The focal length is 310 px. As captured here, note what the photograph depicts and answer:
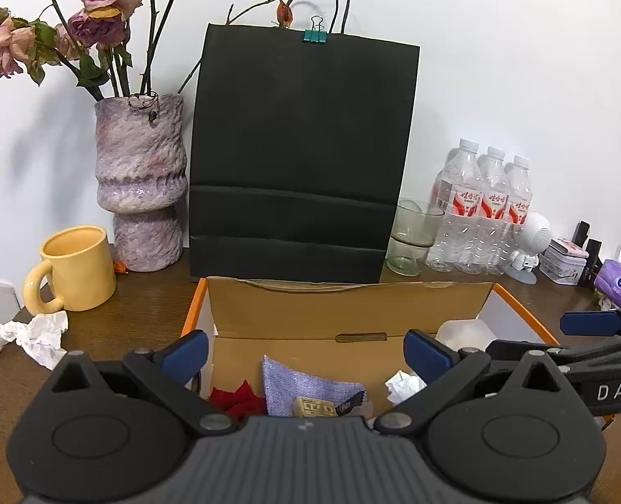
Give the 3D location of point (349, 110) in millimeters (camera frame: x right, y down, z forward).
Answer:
(46, -163, 326)

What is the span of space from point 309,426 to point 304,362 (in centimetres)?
24.1

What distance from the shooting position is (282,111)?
0.32 meters

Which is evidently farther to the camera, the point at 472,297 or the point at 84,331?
the point at 472,297

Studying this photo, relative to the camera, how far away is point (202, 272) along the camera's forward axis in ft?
1.27

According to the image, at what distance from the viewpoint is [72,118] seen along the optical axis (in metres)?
0.38

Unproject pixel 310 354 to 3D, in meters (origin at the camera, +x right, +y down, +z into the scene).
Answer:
(0.001, 0.103, 0.297)

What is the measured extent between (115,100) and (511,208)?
24.43 inches

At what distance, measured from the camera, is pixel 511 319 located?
0.29m

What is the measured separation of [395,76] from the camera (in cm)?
30.5

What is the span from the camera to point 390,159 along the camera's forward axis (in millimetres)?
347

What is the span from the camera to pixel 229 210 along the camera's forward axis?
14.27 inches

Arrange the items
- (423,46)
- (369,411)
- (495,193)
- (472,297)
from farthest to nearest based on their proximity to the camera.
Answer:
(495,193) → (423,46) → (472,297) → (369,411)

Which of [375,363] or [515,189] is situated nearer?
[375,363]

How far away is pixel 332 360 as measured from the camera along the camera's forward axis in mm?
294

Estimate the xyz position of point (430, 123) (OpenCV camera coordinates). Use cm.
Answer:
(19.6, -21.1, 44.4)

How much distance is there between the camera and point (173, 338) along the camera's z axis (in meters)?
0.29

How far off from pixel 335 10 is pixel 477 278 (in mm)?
511

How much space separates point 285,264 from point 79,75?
1.222 feet

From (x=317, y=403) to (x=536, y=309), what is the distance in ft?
1.43

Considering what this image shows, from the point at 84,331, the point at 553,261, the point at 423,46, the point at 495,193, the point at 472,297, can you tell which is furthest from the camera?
the point at 553,261

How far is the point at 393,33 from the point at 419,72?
7.7cm

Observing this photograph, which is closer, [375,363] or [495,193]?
[375,363]
